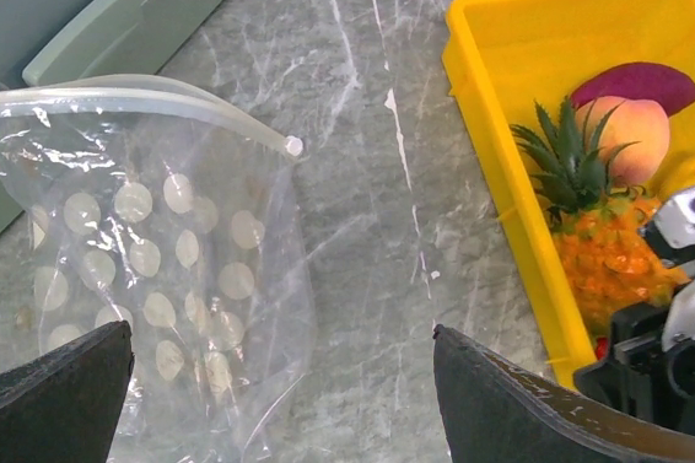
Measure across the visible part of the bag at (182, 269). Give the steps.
Actual size ≈ 20.1 cm
Endpoints: (33, 288), (305, 255)
Size in pixels = sqrt((305 - 33)^2 + (288 - 255)^2) = 274 px
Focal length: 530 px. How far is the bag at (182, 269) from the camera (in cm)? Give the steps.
Distance from the camera = focal length * actual size / size in pixels = 530 * 20.1 / 274 = 38.9 cm
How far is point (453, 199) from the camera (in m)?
0.464
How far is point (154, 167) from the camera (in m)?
0.360
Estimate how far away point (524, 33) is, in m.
0.489
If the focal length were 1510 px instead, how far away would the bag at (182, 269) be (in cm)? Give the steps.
Distance from the camera = focal length * actual size / size in pixels = 1510 * 20.1 / 274 = 110.8 cm
